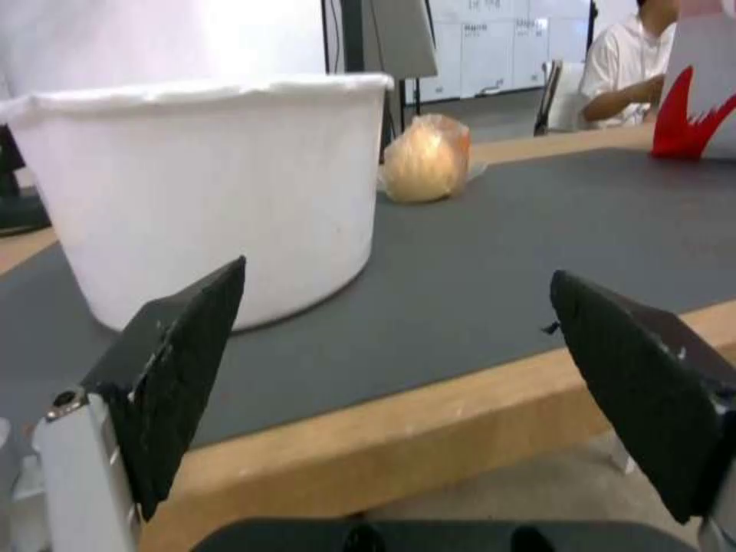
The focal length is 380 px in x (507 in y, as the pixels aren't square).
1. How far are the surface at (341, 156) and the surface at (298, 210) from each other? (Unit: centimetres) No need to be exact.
3 cm
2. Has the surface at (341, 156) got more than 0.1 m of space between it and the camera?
yes
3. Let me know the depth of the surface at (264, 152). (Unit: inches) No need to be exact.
7 in
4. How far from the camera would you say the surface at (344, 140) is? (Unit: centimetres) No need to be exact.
21 cm
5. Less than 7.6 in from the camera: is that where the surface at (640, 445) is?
yes
